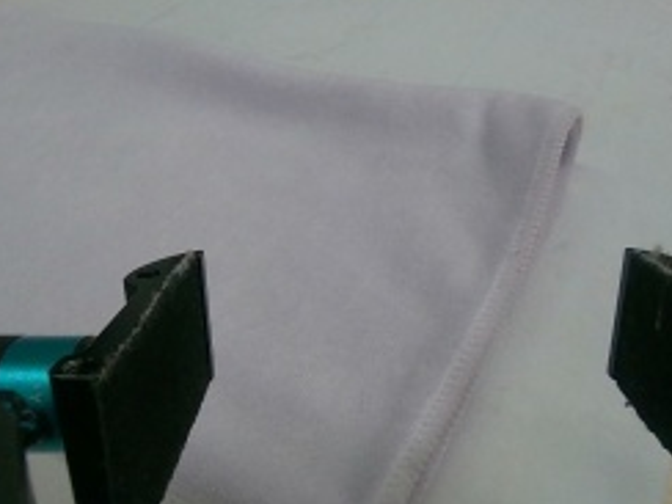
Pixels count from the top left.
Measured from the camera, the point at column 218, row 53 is 0.339 metres away.
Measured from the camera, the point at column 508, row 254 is 0.205 metres away.
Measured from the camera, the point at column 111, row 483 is 0.068 metres away.
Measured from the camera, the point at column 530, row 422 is 0.158 metres away.
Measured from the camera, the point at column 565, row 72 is 0.289 metres away.
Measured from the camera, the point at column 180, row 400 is 0.089 metres away.
